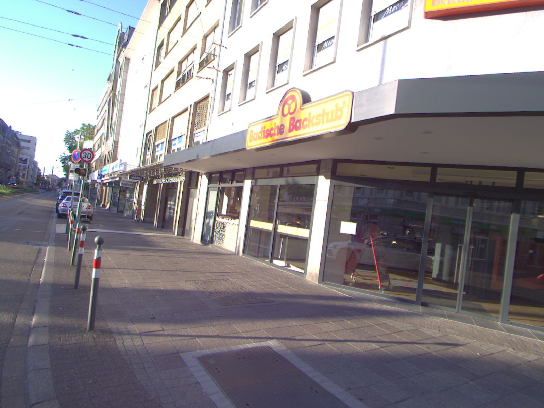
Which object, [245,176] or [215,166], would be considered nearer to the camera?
[245,176]

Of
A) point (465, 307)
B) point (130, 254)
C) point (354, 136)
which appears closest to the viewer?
point (354, 136)

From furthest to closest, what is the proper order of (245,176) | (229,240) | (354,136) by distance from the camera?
1. (229,240)
2. (245,176)
3. (354,136)

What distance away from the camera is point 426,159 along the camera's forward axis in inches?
261

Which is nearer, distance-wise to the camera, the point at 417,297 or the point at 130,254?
the point at 417,297

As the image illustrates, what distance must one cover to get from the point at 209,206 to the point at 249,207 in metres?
3.39

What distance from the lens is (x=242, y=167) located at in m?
11.0

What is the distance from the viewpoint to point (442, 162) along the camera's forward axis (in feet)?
21.6

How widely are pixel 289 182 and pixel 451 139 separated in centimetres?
415

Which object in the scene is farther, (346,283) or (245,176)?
(245,176)

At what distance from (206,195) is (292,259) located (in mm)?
4479

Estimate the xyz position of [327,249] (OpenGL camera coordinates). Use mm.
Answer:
(1195, -955, -7362)

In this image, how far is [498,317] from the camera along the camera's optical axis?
6094mm

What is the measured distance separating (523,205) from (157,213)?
17.3 meters

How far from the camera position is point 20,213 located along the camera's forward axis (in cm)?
1723

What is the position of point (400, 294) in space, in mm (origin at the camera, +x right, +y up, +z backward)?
(2641, -1809, -7052)

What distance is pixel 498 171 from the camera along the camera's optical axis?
6.75 meters

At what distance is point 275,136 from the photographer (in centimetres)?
629

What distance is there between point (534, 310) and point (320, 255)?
201 inches

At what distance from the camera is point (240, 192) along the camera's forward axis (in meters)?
12.7

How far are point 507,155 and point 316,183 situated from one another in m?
3.52

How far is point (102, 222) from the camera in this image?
18.0 metres

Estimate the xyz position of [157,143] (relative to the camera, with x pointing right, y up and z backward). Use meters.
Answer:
(-7.65, 3.87, -22.12)
